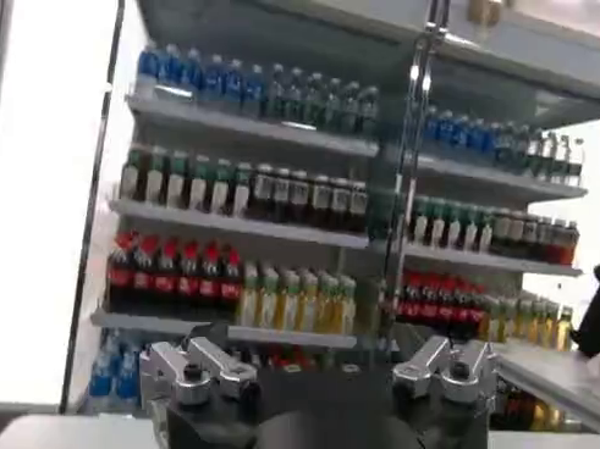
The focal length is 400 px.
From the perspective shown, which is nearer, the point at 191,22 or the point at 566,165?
the point at 191,22

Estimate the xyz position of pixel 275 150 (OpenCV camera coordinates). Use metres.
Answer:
(-0.100, -0.298, 1.630)

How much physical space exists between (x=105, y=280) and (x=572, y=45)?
6.230ft

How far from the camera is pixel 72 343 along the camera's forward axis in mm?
1139

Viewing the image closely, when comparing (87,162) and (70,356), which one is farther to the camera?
(87,162)

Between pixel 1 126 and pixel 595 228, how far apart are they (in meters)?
3.181

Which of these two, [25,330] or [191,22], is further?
[25,330]

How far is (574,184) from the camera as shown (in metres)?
1.789

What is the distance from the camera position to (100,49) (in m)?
1.786

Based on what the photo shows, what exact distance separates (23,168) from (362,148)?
1.464 m

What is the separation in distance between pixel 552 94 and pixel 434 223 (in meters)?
0.776

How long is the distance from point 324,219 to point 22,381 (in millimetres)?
1526

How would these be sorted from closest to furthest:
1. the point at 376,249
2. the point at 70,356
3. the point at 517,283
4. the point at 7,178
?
1. the point at 70,356
2. the point at 376,249
3. the point at 7,178
4. the point at 517,283

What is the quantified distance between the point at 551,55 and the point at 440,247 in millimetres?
830

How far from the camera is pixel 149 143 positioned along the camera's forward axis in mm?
1616

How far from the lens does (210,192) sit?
1370 millimetres

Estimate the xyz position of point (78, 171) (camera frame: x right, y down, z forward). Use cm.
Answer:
(-99.3, -23.8, 177.8)

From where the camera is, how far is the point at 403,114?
1.377 metres

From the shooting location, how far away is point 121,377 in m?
1.247

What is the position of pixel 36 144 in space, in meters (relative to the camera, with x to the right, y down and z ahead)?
(-1.166, -0.353, 1.742)

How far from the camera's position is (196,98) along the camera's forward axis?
4.559 feet

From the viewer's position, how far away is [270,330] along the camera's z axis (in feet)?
4.466

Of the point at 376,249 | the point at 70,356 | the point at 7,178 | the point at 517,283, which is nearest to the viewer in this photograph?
the point at 70,356
